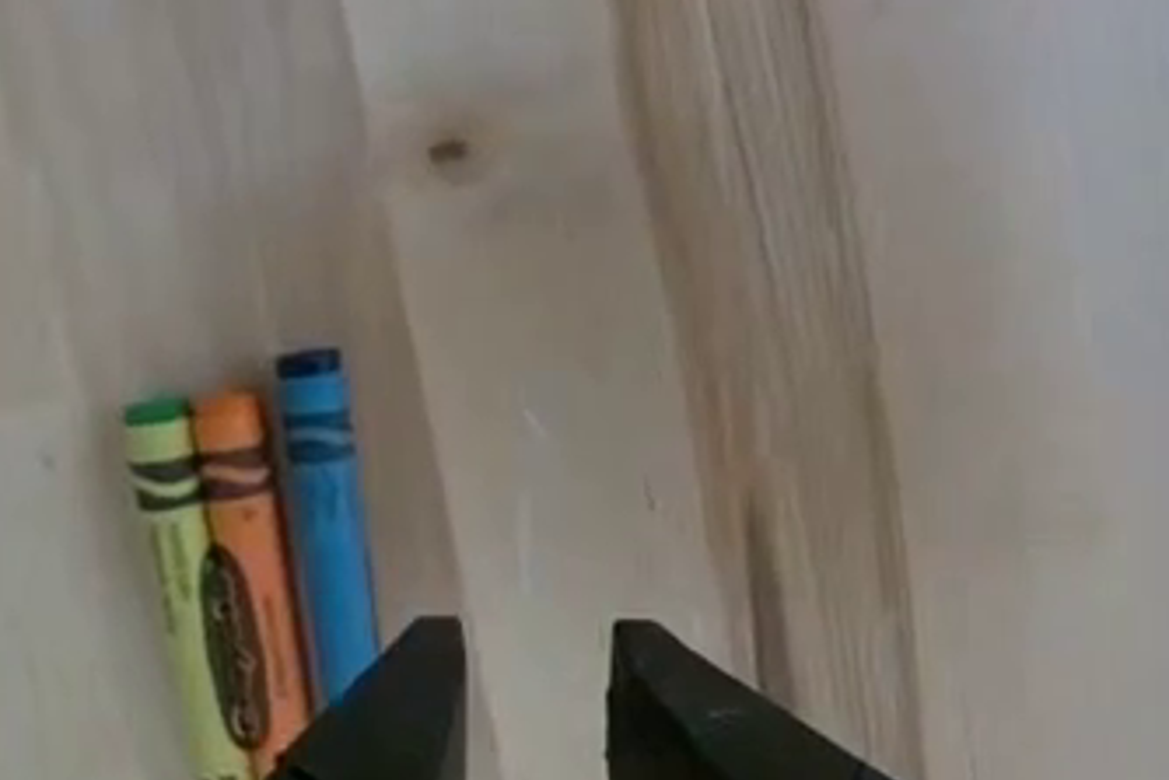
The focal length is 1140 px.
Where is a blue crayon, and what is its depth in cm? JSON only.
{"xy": [309, 376], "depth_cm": 14.1}
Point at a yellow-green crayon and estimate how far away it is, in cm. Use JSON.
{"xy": [162, 456], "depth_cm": 14.2}
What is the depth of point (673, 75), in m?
0.139
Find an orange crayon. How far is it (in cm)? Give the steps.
Location: (250, 571)
Endpoints: (205, 591), (288, 579)
Size in pixels = √((288 − 205)² + (591 − 579)²) = 84 px
True size ≈ 1.1 cm
Distance from the camera = focal length × true size ÷ size in pixels = 1140 × 1.1 ÷ 84 = 14.9 cm
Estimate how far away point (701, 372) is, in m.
0.146
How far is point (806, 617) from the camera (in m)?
0.153
